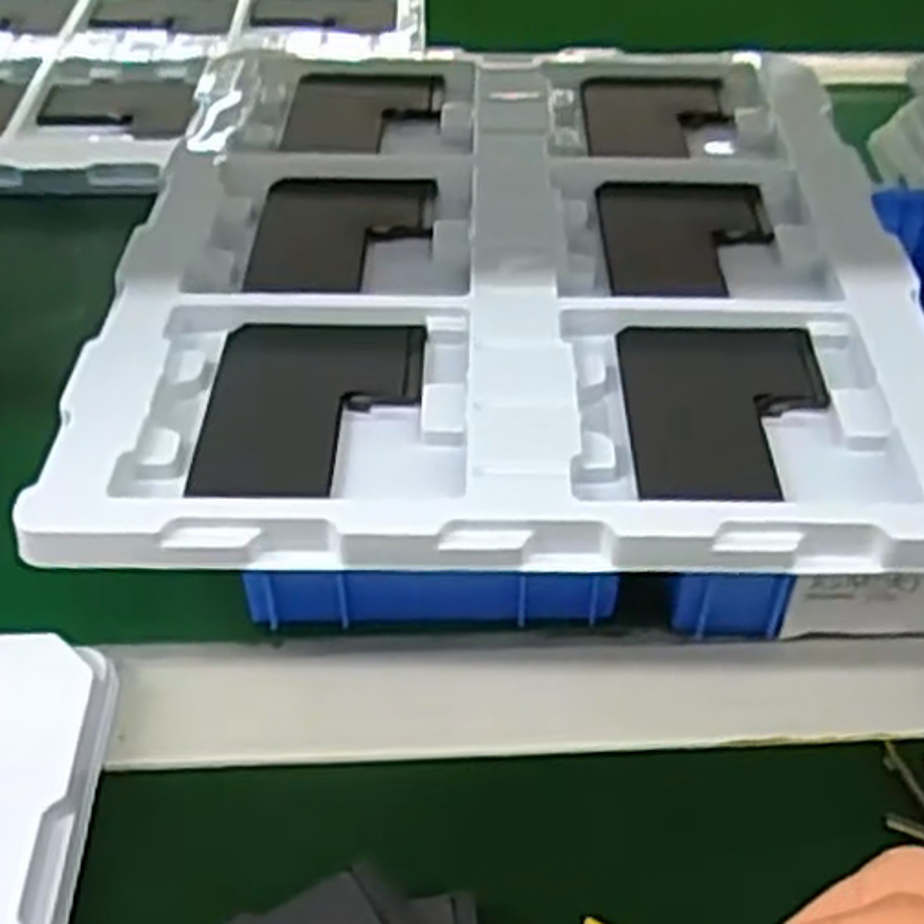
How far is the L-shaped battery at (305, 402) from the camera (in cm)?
36.6
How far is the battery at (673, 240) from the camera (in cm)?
44.7
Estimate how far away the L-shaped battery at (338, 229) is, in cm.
44.8
